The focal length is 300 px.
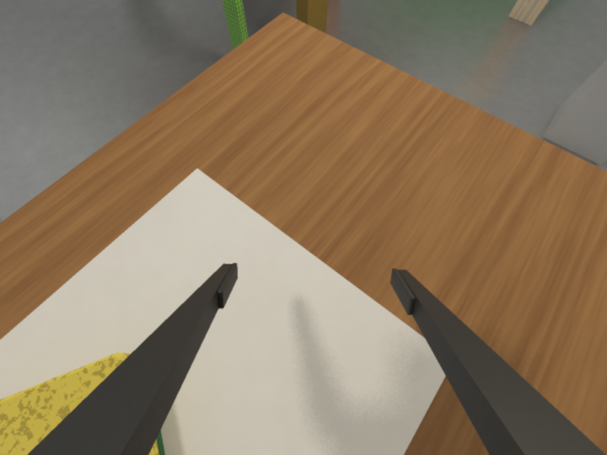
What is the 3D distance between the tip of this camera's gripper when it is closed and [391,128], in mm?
179

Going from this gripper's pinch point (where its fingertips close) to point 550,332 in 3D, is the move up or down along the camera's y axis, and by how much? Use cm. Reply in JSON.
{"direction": "down", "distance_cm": 4.6}

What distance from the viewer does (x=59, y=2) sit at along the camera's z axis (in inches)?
72.66

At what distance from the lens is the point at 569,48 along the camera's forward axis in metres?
1.686

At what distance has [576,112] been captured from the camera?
125.8 centimetres

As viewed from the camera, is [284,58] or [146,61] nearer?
[284,58]

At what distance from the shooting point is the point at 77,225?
21.7 cm

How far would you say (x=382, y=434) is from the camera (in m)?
0.163

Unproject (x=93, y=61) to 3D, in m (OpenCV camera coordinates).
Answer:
(-1.141, -0.899, 1.620)

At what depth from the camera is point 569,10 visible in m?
1.835

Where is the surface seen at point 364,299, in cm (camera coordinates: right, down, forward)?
(4.0, 4.7, 19.4)

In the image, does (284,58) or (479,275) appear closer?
(479,275)

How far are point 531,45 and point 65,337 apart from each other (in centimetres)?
235.8

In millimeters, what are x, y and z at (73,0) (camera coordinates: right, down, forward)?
(-1427, -1411, 1854)

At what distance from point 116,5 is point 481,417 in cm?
255.2

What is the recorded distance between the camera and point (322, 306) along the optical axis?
0.630 ft

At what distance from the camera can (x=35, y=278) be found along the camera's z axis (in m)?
0.200

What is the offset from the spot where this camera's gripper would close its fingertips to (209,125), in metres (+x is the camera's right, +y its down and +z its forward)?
(-0.086, -0.107, 0.127)

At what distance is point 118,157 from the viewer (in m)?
0.242

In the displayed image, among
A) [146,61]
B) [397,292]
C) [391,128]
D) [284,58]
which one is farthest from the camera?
[146,61]

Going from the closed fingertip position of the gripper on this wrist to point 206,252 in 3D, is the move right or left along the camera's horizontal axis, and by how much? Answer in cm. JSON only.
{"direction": "left", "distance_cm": 7.2}

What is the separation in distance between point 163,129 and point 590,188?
1.142ft

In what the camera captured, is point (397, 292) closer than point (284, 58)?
Yes

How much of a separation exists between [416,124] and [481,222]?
100mm

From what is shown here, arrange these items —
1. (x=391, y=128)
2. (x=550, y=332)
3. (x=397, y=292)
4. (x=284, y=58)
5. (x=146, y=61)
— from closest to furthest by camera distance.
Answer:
(x=397, y=292), (x=550, y=332), (x=391, y=128), (x=284, y=58), (x=146, y=61)

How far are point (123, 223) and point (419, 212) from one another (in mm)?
218

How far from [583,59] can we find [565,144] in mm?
700
